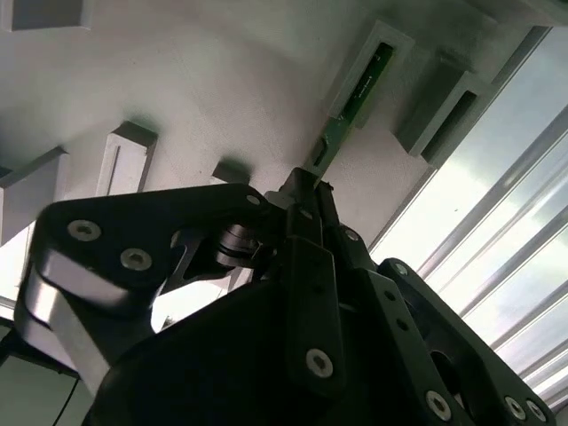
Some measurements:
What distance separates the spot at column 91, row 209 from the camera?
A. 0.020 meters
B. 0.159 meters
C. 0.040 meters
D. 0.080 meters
D. 0.080 meters
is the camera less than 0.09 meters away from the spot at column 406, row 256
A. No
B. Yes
A. No
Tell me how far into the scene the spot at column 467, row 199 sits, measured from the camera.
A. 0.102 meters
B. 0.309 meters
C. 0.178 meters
C. 0.178 meters
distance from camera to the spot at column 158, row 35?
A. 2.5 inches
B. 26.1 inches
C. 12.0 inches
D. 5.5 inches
D. 5.5 inches
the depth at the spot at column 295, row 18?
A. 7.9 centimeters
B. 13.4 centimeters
B. 13.4 centimeters
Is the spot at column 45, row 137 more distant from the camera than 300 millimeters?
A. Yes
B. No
B. No
